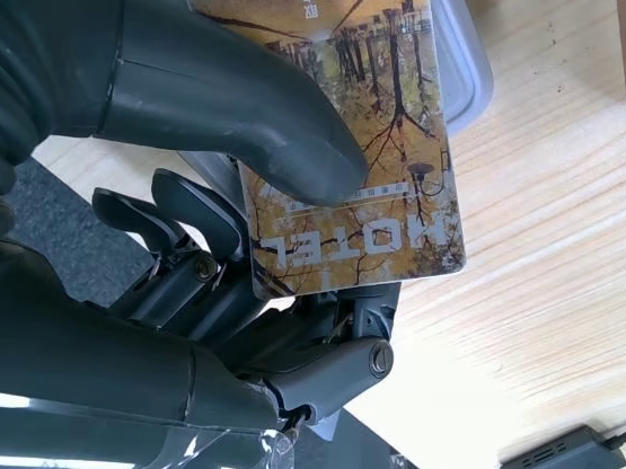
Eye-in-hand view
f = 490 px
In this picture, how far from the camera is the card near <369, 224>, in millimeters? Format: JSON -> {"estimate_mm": 126}
